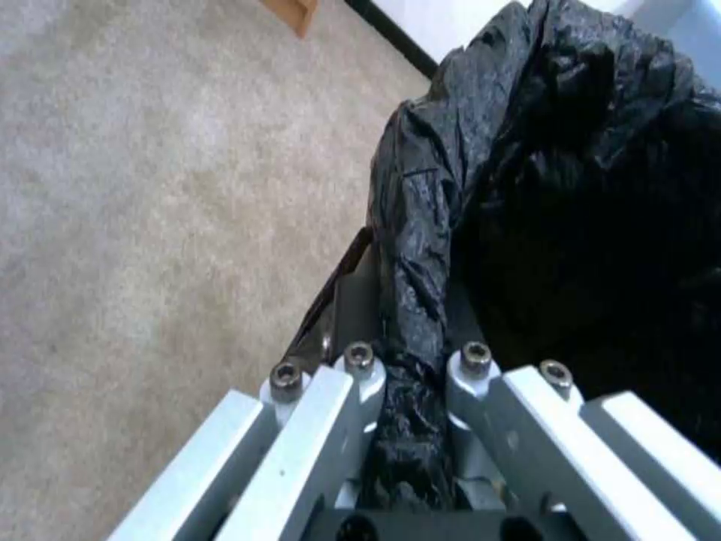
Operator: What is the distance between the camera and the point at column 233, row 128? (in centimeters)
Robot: 61.8 cm
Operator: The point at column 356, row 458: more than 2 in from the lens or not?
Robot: yes
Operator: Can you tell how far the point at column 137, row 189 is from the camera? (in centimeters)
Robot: 47.3 cm
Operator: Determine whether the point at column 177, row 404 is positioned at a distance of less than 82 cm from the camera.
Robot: yes
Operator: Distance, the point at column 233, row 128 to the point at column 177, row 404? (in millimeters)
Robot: 366 mm
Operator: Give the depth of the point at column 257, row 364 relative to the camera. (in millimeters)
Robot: 464 mm
